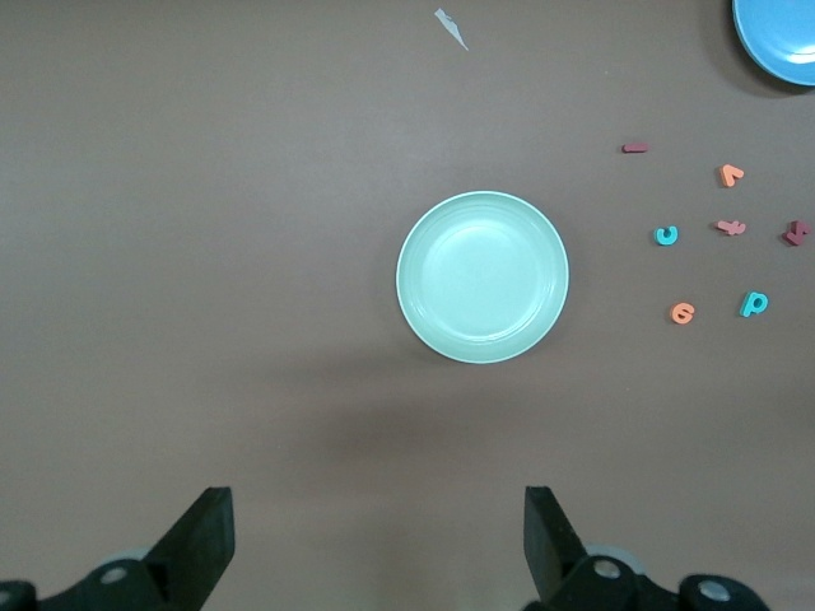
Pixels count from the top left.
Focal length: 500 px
the green plate width, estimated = 19.5 cm
distance from camera to the green plate = 58.3 cm
